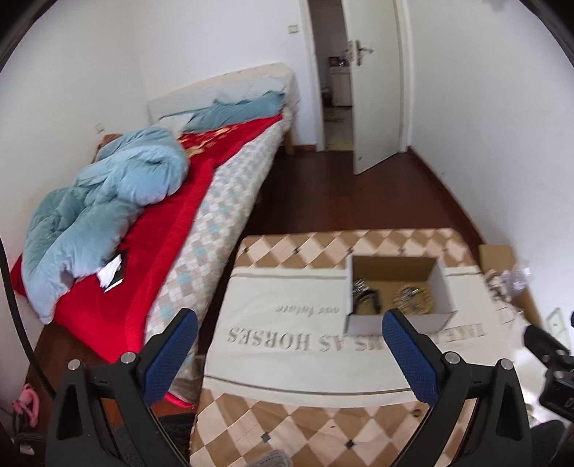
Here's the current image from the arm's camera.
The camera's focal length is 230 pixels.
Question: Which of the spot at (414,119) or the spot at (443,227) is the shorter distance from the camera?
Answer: The spot at (443,227)

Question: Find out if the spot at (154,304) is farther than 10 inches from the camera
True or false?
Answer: True

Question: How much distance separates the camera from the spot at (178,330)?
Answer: 3.3 inches

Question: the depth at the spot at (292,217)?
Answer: 53.7 inches

